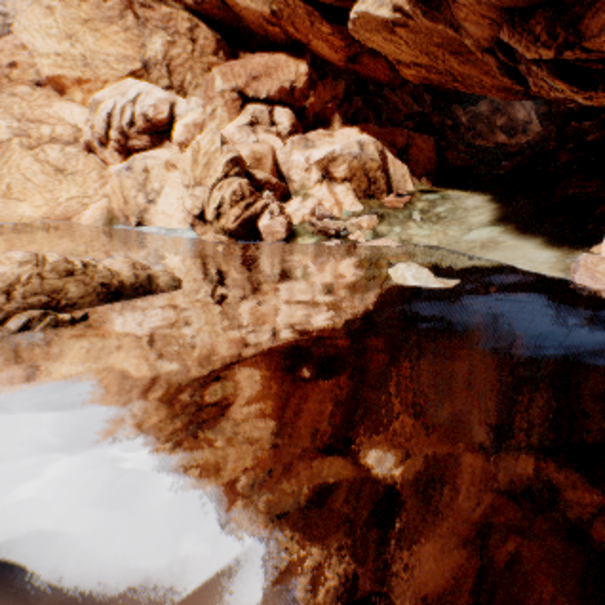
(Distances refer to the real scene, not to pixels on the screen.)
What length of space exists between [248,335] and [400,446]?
1032 centimetres

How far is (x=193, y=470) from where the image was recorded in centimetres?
1454

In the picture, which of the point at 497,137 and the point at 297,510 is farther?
the point at 497,137

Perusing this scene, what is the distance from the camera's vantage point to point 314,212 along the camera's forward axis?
163 ft

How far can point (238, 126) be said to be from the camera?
175 feet

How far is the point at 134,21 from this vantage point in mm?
65718

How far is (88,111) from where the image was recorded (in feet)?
233

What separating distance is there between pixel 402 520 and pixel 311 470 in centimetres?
270

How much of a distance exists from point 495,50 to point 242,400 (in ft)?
94.1

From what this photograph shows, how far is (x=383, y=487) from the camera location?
13.3 metres

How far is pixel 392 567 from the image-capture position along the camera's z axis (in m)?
10.9

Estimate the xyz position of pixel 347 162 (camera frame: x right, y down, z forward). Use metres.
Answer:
(4.04, -12.31, 51.98)

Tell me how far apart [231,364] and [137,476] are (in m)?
6.93

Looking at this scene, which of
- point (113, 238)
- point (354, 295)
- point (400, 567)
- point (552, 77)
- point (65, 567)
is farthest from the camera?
point (113, 238)

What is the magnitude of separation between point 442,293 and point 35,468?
20.0 meters

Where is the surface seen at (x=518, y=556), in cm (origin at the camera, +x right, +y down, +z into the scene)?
(387, 445, 1086)

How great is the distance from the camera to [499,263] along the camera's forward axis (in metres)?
37.5

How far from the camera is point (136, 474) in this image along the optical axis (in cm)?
1454

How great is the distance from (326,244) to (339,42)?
2016 cm

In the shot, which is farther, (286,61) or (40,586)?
(286,61)

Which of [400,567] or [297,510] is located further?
[297,510]

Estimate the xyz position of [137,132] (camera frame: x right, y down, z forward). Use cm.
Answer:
(-1587, -1720, 6223)

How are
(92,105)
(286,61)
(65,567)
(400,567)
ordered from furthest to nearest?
1. (92,105)
2. (286,61)
3. (65,567)
4. (400,567)
